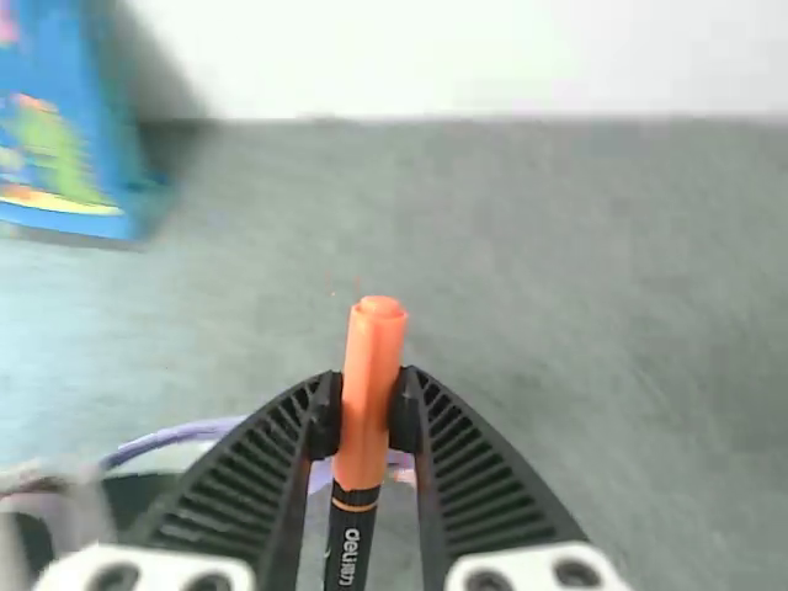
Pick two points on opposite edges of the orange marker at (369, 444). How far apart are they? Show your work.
Actual size ≈ 1.1 cm
Opposite edges: (340, 441), (387, 447)
Size in the image = √((387 - 340)² + (447 - 441)²) = 47 px
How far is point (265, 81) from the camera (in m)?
0.52
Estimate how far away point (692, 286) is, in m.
0.39
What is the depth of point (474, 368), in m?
0.40
